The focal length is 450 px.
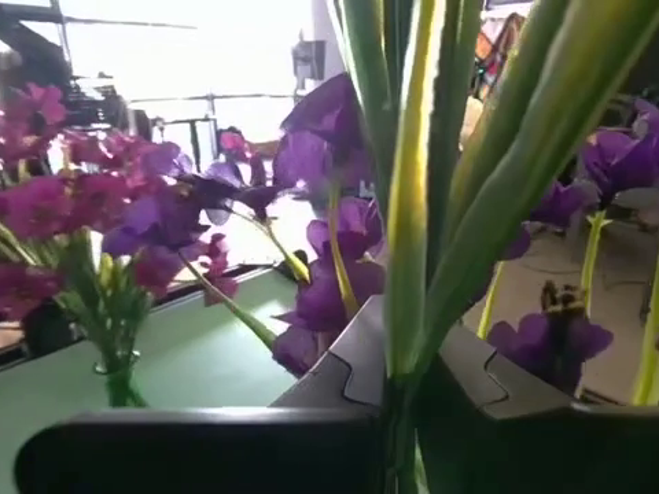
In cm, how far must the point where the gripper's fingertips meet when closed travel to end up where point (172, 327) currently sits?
64.9

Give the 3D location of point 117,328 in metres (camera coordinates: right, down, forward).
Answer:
(-0.172, 0.067, 0.377)

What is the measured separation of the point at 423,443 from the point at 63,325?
26.07 inches

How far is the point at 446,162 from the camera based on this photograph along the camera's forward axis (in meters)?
0.071

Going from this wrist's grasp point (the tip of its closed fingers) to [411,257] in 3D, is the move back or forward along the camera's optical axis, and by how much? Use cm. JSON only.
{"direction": "back", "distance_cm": 3.8}

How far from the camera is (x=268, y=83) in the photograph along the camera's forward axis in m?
4.686

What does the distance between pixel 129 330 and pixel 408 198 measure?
1.218ft

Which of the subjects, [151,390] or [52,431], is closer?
[52,431]

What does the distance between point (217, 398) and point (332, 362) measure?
0.520 m

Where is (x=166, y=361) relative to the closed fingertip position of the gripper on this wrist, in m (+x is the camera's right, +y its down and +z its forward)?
(-0.235, 0.136, 0.506)

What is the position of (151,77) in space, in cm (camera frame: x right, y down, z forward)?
(-165.8, -159.3, 428.0)

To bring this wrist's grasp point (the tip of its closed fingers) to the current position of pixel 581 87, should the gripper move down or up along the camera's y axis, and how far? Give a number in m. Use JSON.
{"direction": "up", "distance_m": 0.037}

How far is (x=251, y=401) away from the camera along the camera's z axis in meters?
0.538

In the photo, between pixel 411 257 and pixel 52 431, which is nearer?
pixel 52 431

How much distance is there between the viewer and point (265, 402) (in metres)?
0.533

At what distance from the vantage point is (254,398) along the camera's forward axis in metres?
0.543

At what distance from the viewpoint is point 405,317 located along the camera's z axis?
73 mm

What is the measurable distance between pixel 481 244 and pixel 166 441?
0.158 ft

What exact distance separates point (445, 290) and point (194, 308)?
0.724 m

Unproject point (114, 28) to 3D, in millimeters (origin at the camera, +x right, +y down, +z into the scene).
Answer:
(-1902, -1949, 4064)

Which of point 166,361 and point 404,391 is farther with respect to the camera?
point 166,361

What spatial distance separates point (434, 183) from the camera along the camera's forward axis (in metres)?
0.070

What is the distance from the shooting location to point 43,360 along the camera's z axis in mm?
619

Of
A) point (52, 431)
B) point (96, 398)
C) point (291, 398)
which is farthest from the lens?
point (96, 398)

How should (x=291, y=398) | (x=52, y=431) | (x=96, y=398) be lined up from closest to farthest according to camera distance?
(x=52, y=431) → (x=291, y=398) → (x=96, y=398)

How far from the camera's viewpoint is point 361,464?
0.116 feet

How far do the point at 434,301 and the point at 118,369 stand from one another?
0.392m
